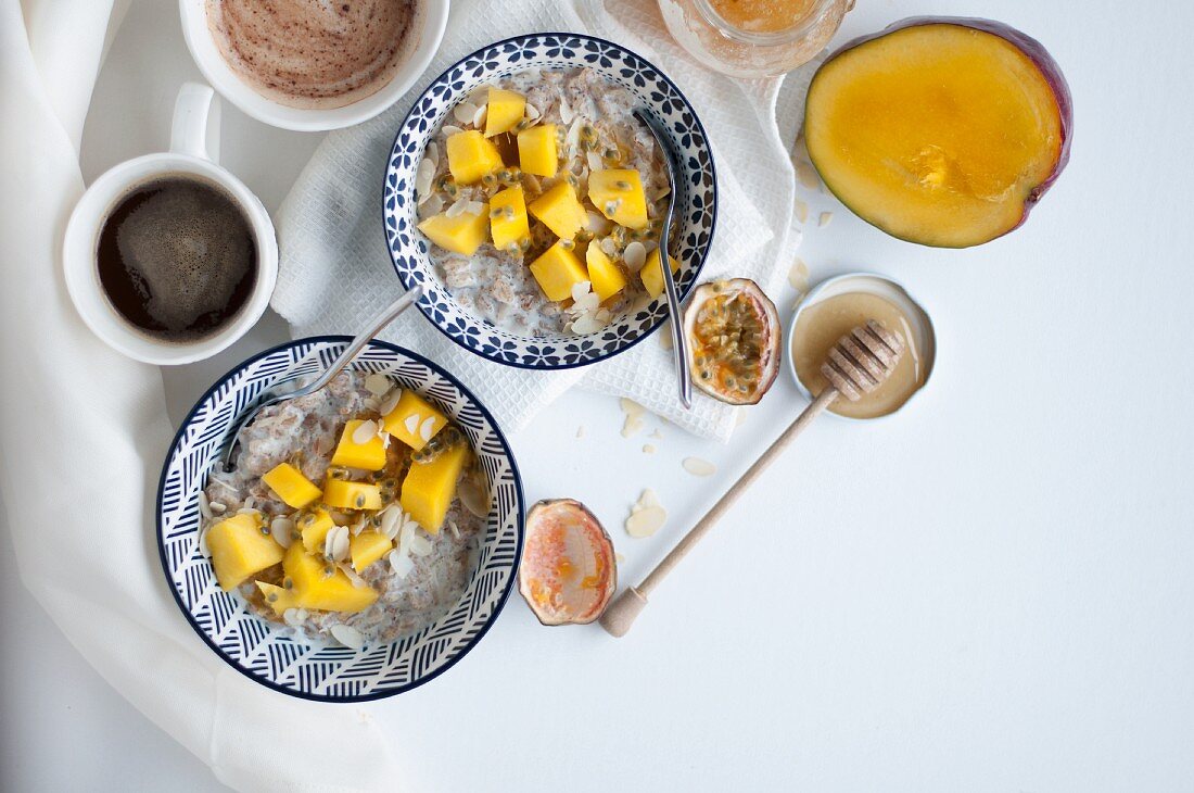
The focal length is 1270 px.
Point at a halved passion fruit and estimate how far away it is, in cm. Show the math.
Location: (732, 340)
Opposite edges: (725, 280), (740, 404)
Size in pixels = sqrt((740 - 725)**2 + (404 - 280)**2) = 125 px
Real size ~ 5.4 cm
Distance from the camera = focal length * real size / size in pixels = 1270 * 5.4 / 125 = 54.9 cm
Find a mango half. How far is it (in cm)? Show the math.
Location: (941, 129)
Opposite edges: (804, 129), (1072, 127)
Size in pixels = sqrt((1072 - 804)**2 + (129 - 127)**2) = 268 px
Real size ~ 11.1 cm
Distance from the camera = focal length * real size / size in pixels = 1270 * 11.1 / 268 = 52.6 cm
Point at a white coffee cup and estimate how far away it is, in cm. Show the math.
Location: (136, 176)
Opposite edges: (134, 357), (203, 85)
Size in pixels = sqrt((203 - 134)**2 + (357 - 85)**2) = 281 px
Real size ~ 11.0 cm
Distance from the camera = focal length * real size / size in pixels = 1270 * 11.0 / 281 = 49.7 cm
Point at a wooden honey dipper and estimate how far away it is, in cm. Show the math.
Location: (845, 381)
Opposite edges: (606, 629), (890, 331)
Size in pixels = sqrt((890 - 606)**2 + (629 - 331)**2) = 412 px
Real size ~ 18.1 cm
Distance from the camera = focal length * real size / size in pixels = 1270 * 18.1 / 412 = 55.8 cm
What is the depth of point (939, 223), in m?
0.535
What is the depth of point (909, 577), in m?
0.597
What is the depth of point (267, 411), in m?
0.516
